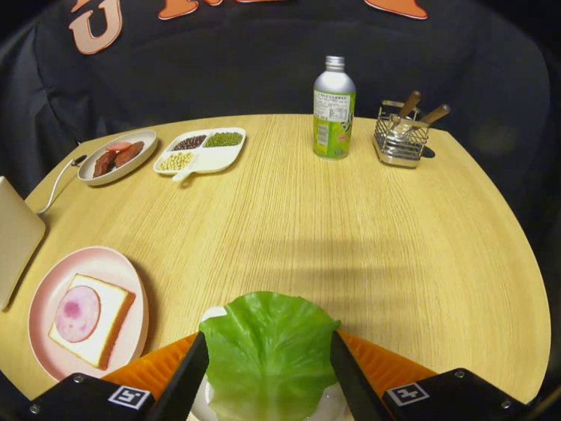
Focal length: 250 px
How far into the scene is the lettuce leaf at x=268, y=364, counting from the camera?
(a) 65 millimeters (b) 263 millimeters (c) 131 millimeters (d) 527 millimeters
c
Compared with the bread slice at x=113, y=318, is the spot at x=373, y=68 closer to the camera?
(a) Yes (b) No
b
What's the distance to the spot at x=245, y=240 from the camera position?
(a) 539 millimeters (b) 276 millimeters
b
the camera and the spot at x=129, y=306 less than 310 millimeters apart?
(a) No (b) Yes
b
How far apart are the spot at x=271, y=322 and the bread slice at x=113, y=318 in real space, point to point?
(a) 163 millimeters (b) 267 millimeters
a
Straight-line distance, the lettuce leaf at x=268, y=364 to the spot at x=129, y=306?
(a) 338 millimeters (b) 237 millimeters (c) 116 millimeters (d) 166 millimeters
d
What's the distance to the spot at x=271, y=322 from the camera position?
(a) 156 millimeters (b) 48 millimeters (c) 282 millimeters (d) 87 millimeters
a
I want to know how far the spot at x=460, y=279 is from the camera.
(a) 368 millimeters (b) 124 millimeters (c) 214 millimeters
c
